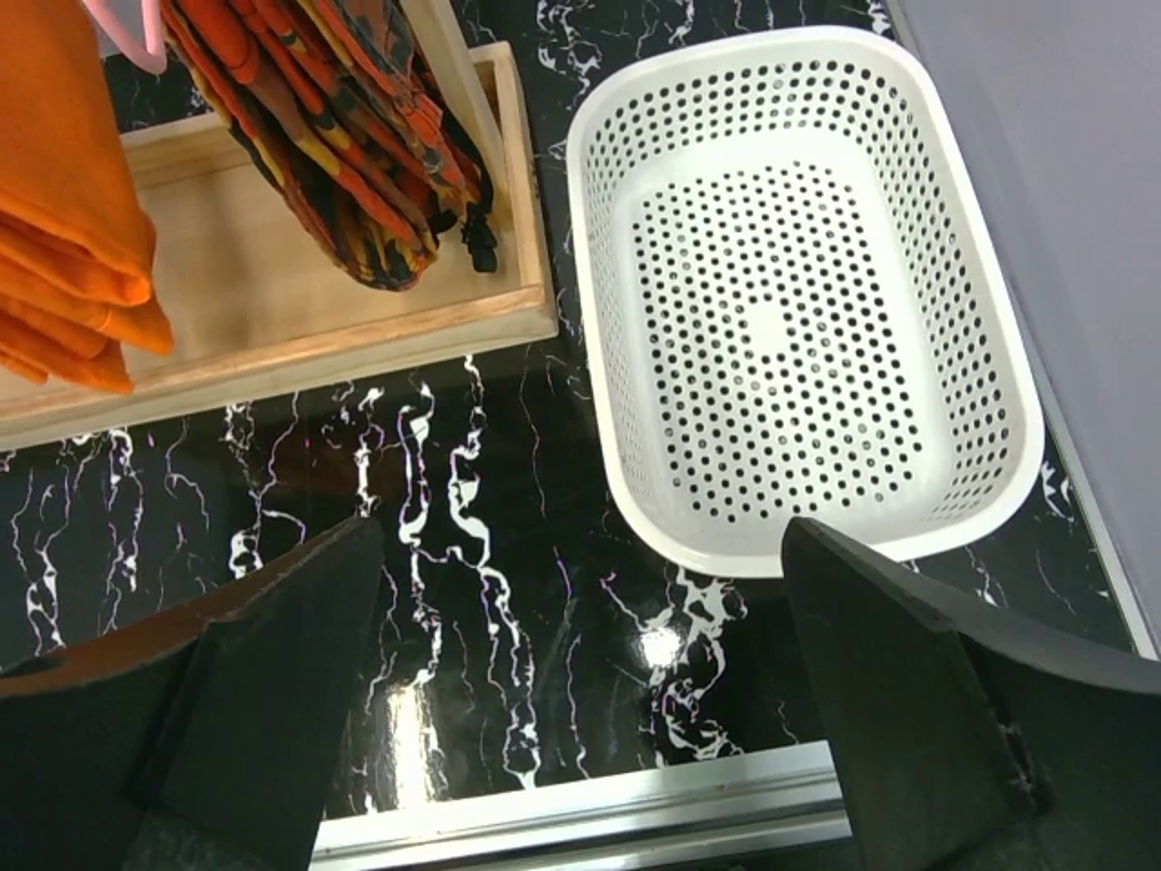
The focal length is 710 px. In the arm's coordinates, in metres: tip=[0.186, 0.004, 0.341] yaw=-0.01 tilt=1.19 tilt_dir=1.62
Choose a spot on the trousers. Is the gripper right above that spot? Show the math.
Trousers: at (64, 234)
Going straight down, the gripper lands at: (661, 629)
Gap right in the picture ≈ -0.300 m
Gap up in the picture ≈ 0.195 m
Picture right, in the arm's axes = (cos(yaw), sin(yaw)) = (cos(-0.01), sin(-0.01)) = (1.000, -0.010)
Picture up, in the arm's axes = (-sin(yaw), cos(yaw)) = (0.010, 1.000)
Move = gap right · picture right + gap up · picture up = -0.300 · (1.000, -0.010) + 0.195 · (0.010, 1.000) = (-0.298, 0.198) m
Target = tip + move = (0.186, 0.004) + (-0.298, 0.198) = (-0.112, 0.202) m
Length of the move = √((-0.298)² + 0.198²) = 0.358 m
Lined up (within 0.02 m)? 0.358 ≥ 0.02, so no
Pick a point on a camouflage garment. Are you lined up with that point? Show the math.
Camouflage garment: at (345, 146)
Going straight down, the gripper lands at: (661, 629)
Gap right in the picture ≈ -0.131 m
Gap up in the picture ≈ 0.212 m
Picture right, in the arm's axes = (cos(yaw), sin(yaw)) = (cos(-0.01), sin(-0.01)) = (1.000, -0.010)
Picture up, in the arm's axes = (-sin(yaw), cos(yaw)) = (0.010, 1.000)
Move = gap right · picture right + gap up · picture up = -0.131 · (1.000, -0.010) + 0.212 · (0.010, 1.000) = (-0.129, 0.213) m
Target = tip + move = (0.186, 0.004) + (-0.129, 0.213) = (0.057, 0.217) m
Length of the move = √((-0.129)² + 0.213²) = 0.249 m
Lined up (within 0.02 m)? 0.249 ≥ 0.02, so no
